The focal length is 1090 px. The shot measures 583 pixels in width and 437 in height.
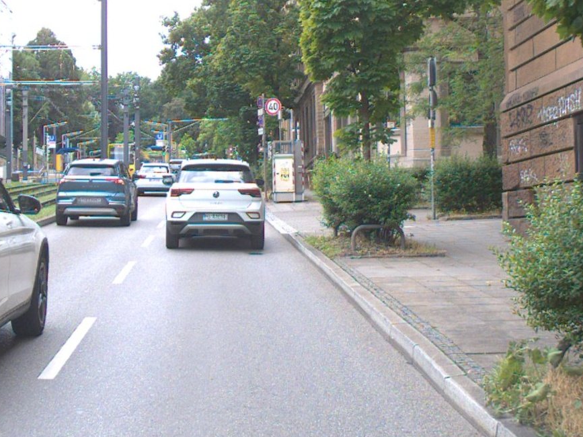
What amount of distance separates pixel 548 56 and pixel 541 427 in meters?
12.1

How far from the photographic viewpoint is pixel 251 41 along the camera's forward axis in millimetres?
40044

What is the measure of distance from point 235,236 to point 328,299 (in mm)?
6614

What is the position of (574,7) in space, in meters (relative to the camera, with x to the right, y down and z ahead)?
(1.42, -1.02, 5.49)

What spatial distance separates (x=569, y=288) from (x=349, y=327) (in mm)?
4481

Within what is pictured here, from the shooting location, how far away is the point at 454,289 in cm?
1174

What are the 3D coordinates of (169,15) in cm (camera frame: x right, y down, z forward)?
(-700, -1113, 6186)

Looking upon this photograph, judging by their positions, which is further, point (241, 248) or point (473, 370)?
point (241, 248)

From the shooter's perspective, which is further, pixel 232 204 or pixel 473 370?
pixel 232 204

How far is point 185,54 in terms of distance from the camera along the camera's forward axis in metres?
61.7

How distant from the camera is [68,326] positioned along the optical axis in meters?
10.1

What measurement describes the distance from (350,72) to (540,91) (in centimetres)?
300

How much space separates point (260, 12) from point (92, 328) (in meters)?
34.6

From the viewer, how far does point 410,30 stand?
17.6m

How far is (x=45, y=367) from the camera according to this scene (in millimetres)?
8138

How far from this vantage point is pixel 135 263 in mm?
16397

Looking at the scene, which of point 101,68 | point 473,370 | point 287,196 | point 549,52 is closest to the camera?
point 473,370

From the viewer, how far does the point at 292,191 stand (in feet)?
124

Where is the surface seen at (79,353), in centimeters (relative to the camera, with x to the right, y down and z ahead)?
(-173, 105, 880)

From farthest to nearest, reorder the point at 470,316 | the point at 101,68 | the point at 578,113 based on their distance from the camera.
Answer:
1. the point at 101,68
2. the point at 578,113
3. the point at 470,316

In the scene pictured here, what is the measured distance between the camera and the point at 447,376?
7602 mm

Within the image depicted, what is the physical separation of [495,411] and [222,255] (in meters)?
11.8

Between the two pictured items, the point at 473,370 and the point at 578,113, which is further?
the point at 578,113
